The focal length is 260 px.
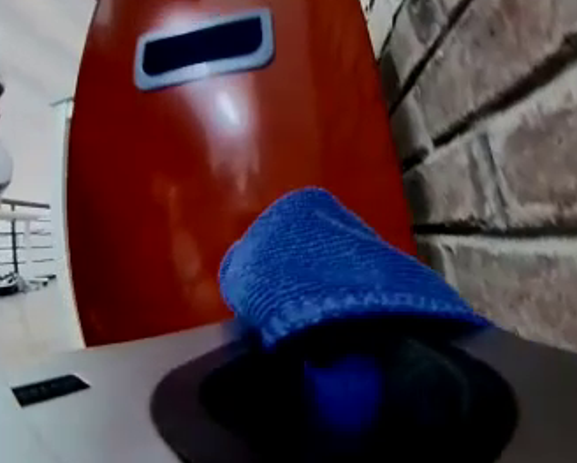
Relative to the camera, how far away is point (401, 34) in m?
0.16

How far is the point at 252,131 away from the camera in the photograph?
0.393ft

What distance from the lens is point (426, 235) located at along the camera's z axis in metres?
0.21

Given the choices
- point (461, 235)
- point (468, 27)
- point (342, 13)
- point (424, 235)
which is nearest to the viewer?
point (468, 27)

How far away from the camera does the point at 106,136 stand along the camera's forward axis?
0.419 ft

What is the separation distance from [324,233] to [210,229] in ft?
0.21

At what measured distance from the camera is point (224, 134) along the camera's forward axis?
0.12 m

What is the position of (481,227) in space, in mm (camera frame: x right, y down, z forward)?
(109, 2, 128)

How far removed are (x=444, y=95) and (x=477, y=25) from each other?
5.3 cm

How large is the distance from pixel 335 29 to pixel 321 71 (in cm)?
2.9

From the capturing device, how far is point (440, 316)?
0.216 ft

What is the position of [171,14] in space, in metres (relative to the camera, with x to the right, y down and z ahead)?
(-0.076, -0.122, 0.121)

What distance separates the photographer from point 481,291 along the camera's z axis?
0.14 m

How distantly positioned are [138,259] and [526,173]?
183 mm

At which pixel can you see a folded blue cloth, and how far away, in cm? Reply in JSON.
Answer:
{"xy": [324, 275], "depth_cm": 7.1}

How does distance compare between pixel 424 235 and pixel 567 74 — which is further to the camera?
pixel 424 235

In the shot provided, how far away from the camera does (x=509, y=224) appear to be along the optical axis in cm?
10.1
